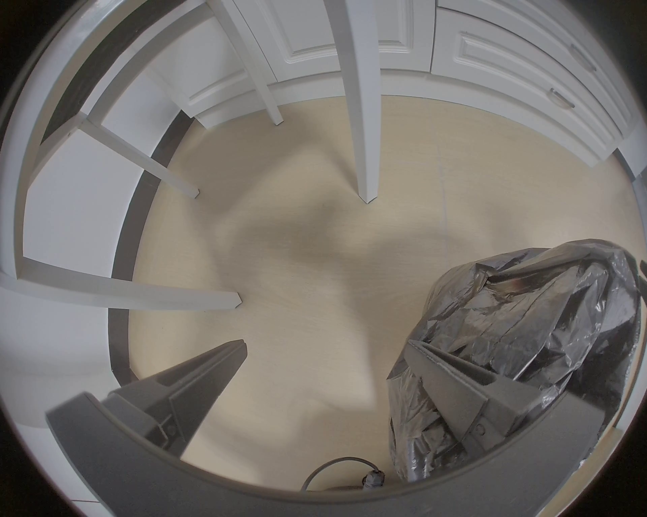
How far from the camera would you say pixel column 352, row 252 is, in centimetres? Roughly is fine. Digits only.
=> 30
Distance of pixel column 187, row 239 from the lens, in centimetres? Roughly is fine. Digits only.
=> 42
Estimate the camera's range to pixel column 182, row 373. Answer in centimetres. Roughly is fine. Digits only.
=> 5
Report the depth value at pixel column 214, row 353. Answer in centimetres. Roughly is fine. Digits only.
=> 7
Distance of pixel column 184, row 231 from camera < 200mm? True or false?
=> false
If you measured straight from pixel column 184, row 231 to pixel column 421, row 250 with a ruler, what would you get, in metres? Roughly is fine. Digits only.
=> 0.60
